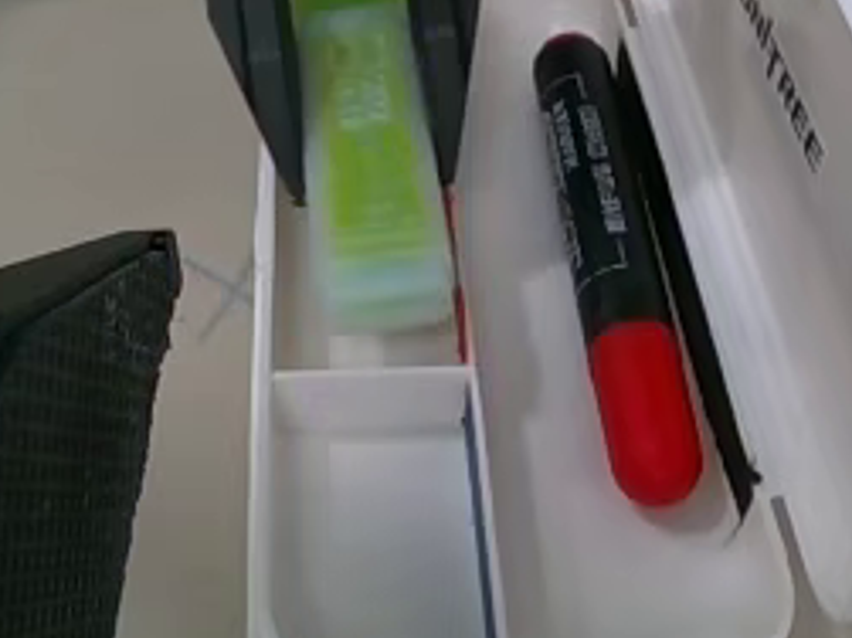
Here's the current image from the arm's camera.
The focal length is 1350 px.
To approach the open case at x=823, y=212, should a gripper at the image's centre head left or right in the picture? right
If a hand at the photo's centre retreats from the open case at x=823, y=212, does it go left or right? left
